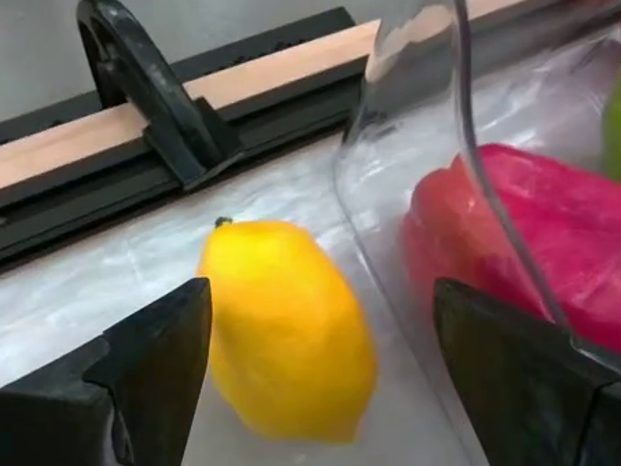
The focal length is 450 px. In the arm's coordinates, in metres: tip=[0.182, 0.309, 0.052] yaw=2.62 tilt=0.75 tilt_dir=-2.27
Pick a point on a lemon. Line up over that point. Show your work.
Lemon: pixel (285, 331)
Spot straight below the gripper: (318, 304)
Offset right in the image ~ -0.009 m
Offset up in the image ~ -0.006 m
Image right, in the arm's axes = (cos(yaw), sin(yaw)) = (cos(2.62), sin(2.62)) = (-0.867, 0.498)
Image up, in the arm's axes = (-sin(yaw), cos(yaw)) = (-0.498, -0.867)
Move = offset right * image right + offset up * image up = -0.009 * (-0.867, 0.498) + (-0.006) * (-0.498, -0.867) = (0.011, 0.001) m
Target = tip + move = (0.182, 0.309) + (0.011, 0.001) = (0.193, 0.310) m
Distance to move = sqrt(0.011**2 + 0.001**2) = 0.011 m
Lined up to begin with (within 0.02 m)? 0.011 < 0.02, so yes
